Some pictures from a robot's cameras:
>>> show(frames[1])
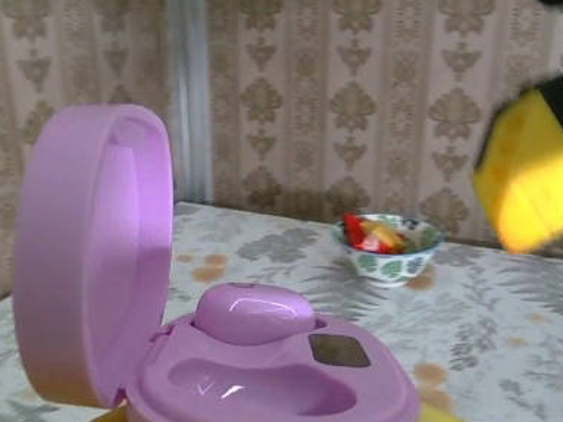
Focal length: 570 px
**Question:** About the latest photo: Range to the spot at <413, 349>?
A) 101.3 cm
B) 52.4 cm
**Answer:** B)

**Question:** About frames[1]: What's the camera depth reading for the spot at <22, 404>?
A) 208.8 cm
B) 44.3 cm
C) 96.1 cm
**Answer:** B)

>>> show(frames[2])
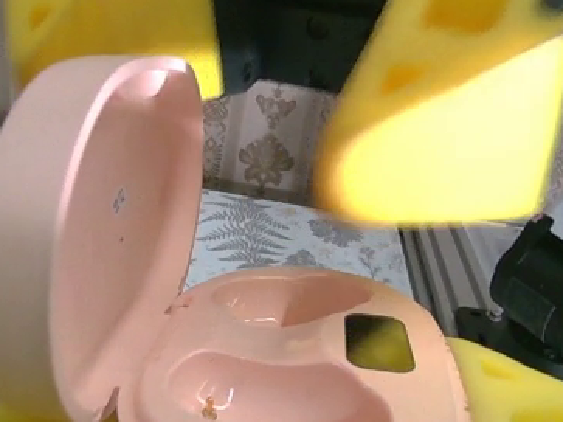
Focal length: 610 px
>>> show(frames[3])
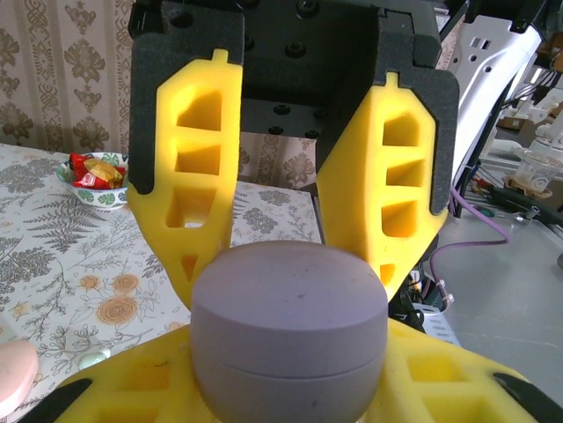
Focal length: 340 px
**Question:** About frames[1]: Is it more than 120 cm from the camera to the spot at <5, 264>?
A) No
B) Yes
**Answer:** A)

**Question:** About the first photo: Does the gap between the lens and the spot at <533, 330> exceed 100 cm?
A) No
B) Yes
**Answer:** A)

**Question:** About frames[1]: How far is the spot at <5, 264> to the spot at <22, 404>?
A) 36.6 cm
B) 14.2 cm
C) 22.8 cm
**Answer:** C)

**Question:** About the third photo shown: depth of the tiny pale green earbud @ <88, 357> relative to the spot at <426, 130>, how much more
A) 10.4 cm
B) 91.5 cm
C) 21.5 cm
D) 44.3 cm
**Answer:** C)

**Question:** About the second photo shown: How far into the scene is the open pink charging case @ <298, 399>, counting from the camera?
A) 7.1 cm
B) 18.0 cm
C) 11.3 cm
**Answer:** A)

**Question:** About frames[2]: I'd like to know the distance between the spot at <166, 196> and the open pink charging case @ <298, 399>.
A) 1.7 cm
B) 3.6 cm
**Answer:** B)

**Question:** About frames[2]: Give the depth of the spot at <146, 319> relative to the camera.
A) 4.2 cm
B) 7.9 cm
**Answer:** B)

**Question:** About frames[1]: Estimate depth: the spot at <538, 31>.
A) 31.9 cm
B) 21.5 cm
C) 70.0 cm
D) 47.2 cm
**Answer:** C)

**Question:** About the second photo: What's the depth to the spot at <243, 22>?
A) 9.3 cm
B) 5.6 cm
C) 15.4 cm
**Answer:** C)

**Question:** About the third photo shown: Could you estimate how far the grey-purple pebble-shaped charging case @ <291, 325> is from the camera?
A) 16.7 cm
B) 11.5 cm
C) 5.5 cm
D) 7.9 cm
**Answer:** C)

